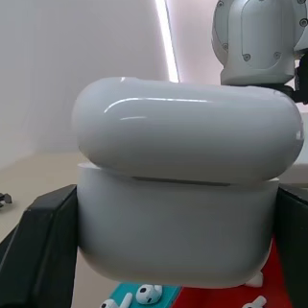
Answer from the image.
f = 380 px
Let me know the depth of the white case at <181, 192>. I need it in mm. 90
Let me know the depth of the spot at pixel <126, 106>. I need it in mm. 80
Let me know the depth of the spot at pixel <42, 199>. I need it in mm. 89
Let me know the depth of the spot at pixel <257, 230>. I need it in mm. 92
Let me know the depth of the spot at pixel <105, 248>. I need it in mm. 92
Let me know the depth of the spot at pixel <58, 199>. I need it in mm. 88
